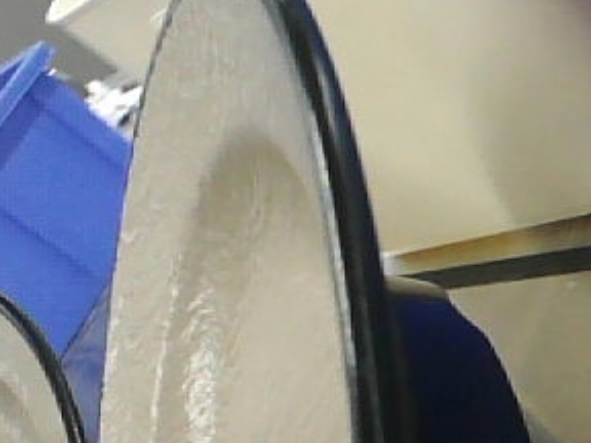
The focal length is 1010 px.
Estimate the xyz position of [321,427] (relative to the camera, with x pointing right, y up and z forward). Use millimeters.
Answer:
(5, -39, 192)

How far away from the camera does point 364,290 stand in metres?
0.109

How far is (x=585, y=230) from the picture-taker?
45.8cm

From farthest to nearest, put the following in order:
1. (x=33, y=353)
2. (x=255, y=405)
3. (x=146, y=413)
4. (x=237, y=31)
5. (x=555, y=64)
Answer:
1. (x=555, y=64)
2. (x=33, y=353)
3. (x=146, y=413)
4. (x=255, y=405)
5. (x=237, y=31)

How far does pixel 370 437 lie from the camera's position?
0.102m

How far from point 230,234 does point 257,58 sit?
0.056m

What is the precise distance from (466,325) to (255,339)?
0.233ft

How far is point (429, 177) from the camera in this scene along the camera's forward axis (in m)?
0.495

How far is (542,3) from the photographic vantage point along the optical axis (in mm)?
425

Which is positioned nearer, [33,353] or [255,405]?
[255,405]

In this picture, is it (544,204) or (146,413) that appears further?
(544,204)

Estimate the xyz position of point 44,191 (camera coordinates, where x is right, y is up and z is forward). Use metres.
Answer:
(-0.210, 0.025, 0.883)

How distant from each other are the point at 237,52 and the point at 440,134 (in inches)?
10.92

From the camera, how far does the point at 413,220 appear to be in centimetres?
53.7

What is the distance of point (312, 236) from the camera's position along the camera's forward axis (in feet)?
0.635

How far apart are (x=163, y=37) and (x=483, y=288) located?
0.300 m

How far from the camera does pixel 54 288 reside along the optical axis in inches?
34.80

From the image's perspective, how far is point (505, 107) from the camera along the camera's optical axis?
0.442 m

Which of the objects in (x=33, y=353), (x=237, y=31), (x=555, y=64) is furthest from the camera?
(x=555, y=64)

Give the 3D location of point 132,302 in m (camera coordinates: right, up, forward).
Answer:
(-0.042, -0.021, 0.271)

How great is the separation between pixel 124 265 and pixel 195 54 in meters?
0.076

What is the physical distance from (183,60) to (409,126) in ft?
0.850

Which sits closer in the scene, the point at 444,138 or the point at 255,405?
the point at 255,405
